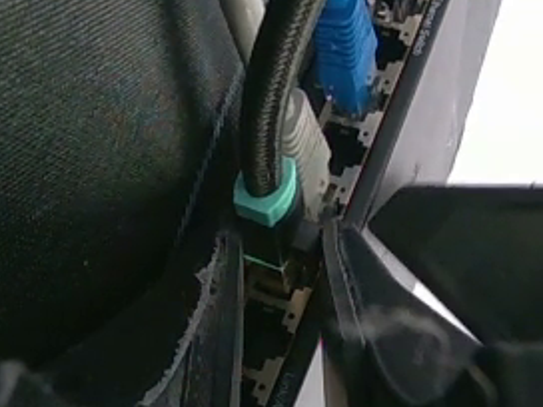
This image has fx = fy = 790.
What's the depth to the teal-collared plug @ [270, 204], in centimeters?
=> approximately 12.6 cm
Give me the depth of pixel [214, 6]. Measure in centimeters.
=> approximately 12.3 cm
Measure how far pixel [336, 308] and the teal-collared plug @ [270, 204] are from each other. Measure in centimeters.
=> approximately 2.4 cm
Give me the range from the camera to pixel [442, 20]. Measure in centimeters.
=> approximately 17.9 cm
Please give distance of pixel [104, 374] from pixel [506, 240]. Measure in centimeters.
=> approximately 9.2 cm
